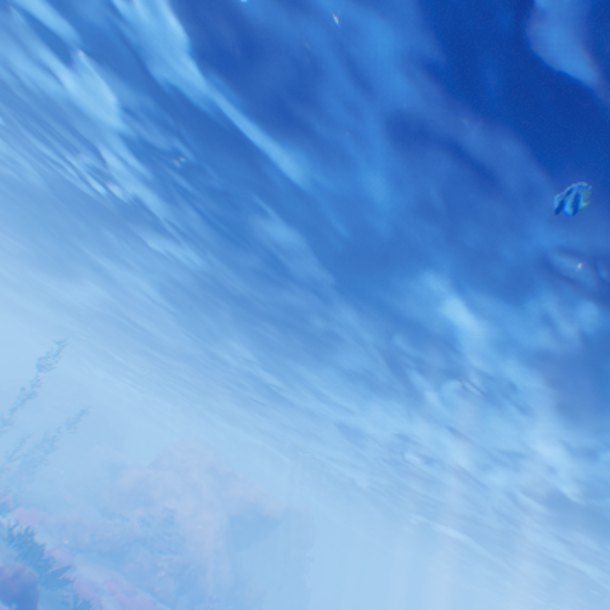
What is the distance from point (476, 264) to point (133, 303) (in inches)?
794

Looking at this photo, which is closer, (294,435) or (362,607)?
(294,435)

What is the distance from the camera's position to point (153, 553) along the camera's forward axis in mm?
25042

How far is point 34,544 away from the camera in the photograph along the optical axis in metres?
17.6

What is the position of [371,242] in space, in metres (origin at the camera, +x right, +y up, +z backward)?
(1.50, 1.30, -12.22)

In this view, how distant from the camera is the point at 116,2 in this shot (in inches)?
419

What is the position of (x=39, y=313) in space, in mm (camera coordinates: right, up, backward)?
(-20450, -1056, -44672)

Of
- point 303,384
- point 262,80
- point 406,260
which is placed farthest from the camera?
point 303,384

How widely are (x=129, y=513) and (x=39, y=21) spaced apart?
23.8m

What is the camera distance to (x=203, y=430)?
56.2 meters

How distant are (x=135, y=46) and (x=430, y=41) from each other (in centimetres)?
617

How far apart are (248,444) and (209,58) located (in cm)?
4116

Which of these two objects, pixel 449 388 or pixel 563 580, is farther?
pixel 563 580

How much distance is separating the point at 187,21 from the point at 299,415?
71.7ft

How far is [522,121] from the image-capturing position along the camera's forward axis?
25.7ft

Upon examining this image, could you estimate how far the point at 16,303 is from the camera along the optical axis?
46409 millimetres

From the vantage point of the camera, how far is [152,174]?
15215 millimetres

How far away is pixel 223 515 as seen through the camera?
3062cm

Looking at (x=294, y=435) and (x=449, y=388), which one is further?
(x=294, y=435)

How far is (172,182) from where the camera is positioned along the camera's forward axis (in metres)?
15.0

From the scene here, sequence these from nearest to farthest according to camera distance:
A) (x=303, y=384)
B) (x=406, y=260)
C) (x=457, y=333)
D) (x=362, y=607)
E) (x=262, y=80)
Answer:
(x=262, y=80) < (x=406, y=260) < (x=457, y=333) < (x=303, y=384) < (x=362, y=607)

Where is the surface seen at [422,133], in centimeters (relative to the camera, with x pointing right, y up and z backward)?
(191, 267, -903)

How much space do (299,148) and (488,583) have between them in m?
48.8
